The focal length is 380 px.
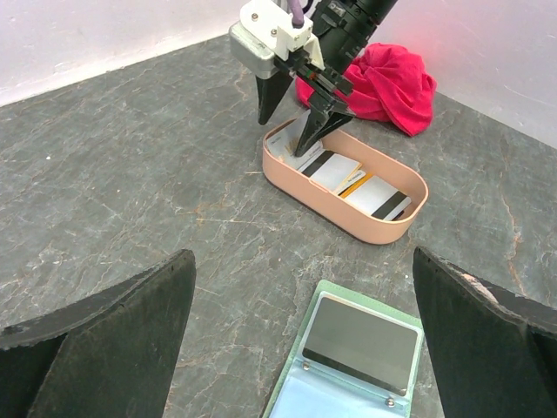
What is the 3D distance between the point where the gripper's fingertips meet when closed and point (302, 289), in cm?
21.1

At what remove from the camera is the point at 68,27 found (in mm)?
534

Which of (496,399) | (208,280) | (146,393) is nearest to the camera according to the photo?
(496,399)

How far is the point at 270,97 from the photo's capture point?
41.7 cm

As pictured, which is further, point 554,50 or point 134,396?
point 554,50

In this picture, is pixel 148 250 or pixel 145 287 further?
pixel 148 250

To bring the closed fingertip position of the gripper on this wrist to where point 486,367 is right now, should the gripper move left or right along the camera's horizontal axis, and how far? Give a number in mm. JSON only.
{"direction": "right", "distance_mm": 39}

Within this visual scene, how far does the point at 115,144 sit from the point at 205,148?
4.17 inches

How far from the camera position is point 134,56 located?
61.3 centimetres

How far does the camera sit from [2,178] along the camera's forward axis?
41.4 centimetres

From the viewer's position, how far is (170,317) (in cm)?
12.2

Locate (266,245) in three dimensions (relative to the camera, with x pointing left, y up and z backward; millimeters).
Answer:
(11, -37, -384)

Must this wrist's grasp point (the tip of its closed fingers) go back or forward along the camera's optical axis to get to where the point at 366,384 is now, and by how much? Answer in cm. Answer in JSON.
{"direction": "forward", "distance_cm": 13.6}

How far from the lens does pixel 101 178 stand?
426 millimetres

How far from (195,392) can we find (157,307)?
20.5 centimetres

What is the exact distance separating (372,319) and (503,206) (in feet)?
0.881

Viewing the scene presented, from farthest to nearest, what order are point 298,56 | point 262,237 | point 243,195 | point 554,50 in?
point 554,50 → point 243,195 → point 262,237 → point 298,56

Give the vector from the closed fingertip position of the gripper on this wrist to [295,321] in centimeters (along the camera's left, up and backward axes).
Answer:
(-0.5, -8.0, -18.1)

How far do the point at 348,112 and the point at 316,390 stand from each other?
262 millimetres

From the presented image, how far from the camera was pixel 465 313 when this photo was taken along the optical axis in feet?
0.314

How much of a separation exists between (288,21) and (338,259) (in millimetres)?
221

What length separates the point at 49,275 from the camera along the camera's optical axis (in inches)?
13.46

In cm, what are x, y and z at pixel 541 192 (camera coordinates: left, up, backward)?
(-35.8, 2.2, -48.2)

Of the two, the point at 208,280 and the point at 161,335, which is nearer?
the point at 161,335

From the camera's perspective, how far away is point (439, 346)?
4.49 inches

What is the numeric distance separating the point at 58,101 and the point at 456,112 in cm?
59.0

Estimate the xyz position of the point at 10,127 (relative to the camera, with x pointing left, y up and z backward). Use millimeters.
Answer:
(316, 96, -469)
